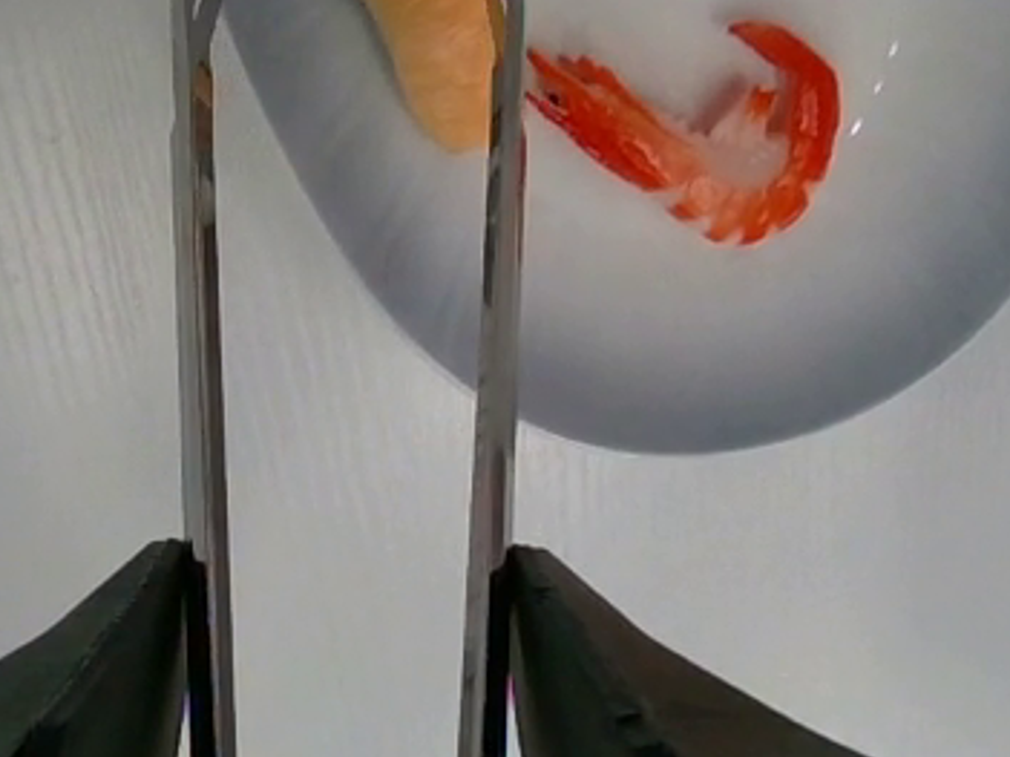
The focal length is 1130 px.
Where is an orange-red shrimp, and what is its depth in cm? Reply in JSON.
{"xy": [663, 156], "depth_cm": 25.1}
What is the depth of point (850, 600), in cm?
31.6
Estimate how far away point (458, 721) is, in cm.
32.9
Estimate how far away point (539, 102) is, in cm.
24.9
